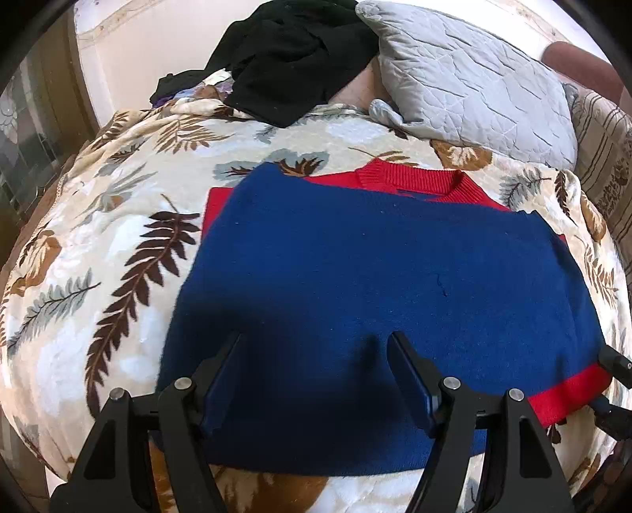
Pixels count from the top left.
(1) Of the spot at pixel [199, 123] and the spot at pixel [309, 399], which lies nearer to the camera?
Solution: the spot at pixel [309, 399]
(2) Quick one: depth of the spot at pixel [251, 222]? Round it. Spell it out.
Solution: seventeen centimetres
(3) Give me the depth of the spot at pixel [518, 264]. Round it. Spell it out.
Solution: sixteen centimetres
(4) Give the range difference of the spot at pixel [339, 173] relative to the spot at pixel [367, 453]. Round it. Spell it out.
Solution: fifteen centimetres
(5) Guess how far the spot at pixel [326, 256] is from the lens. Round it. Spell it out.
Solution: sixteen centimetres
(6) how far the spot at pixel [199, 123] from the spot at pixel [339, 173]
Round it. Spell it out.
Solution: thirty-one centimetres
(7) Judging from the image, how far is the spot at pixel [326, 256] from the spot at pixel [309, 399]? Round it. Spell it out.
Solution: nine centimetres
